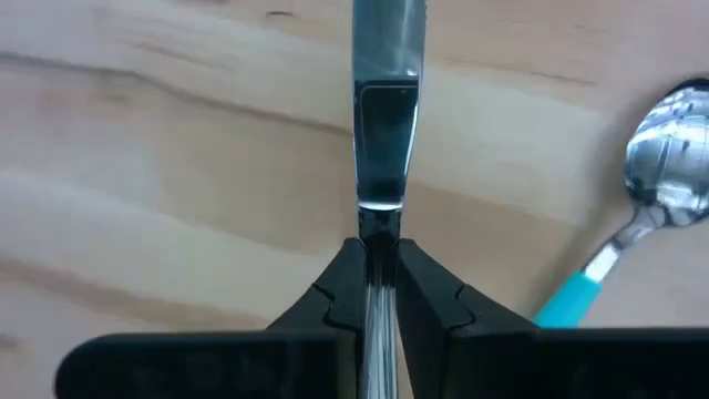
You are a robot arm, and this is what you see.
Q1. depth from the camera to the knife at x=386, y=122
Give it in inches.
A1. about 3.7 in

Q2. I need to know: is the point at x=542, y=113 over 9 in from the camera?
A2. no

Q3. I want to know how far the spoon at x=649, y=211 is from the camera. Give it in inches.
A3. about 5.3 in

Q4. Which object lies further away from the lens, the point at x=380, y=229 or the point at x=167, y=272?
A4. the point at x=167, y=272

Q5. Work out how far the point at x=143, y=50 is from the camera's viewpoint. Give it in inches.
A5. about 6.2 in

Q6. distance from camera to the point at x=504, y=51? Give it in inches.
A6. about 5.5 in

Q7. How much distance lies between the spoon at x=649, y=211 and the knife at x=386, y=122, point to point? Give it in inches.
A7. about 4.5 in

